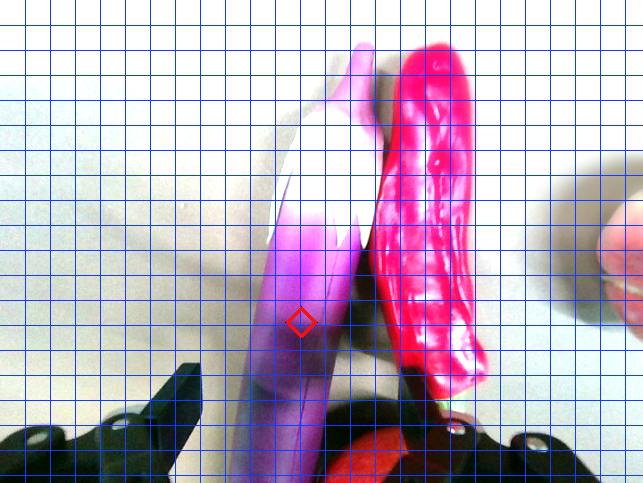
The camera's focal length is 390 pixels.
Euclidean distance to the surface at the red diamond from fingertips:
4.0 cm
